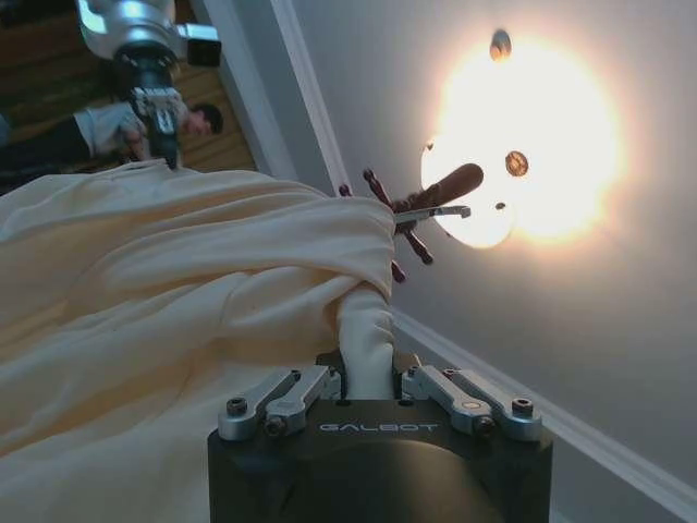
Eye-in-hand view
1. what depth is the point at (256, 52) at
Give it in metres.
3.81 m
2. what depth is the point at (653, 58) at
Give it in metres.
1.37 m
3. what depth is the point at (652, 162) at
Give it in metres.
1.53 m
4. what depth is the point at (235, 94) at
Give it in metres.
4.20 m
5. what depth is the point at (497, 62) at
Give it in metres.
1.87 m
